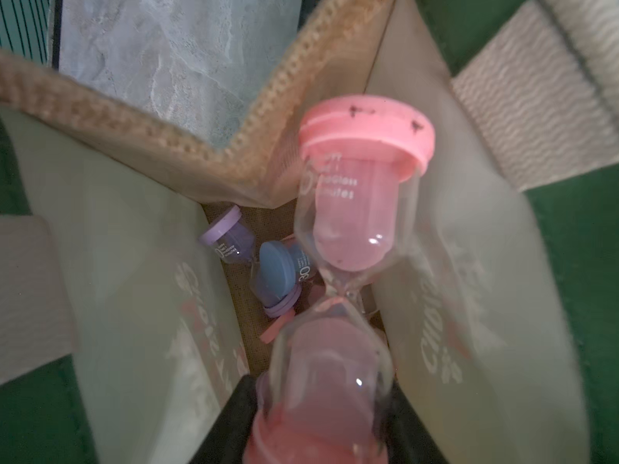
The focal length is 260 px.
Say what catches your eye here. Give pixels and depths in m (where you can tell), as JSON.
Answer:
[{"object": "pink hourglass", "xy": [348, 224]}, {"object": "purple hourglass", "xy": [228, 237], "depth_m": 0.239}, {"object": "inner walls", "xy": [128, 281]}, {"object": "blue hourglass", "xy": [280, 273], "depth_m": 0.200}]

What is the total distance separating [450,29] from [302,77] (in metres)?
0.048

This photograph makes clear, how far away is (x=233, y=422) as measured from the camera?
7.1 centimetres

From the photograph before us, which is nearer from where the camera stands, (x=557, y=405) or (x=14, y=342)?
(x=14, y=342)

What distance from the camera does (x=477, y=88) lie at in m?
0.077

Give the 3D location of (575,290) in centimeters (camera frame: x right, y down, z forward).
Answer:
(7.7, 1.6, 7.3)

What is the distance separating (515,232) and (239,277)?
0.238 meters

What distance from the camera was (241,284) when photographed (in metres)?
0.271

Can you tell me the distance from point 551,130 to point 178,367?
0.154m

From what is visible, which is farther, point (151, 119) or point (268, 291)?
point (268, 291)

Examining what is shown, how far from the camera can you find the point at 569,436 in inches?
3.41

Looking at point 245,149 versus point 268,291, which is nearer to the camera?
point 245,149

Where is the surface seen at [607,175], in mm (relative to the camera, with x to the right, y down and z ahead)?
(70, -12, 60)

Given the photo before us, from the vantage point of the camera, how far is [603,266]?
0.215ft

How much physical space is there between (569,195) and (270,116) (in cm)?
8.1

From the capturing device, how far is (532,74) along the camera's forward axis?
64mm

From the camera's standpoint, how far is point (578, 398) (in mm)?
81

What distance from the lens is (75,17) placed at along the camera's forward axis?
309mm
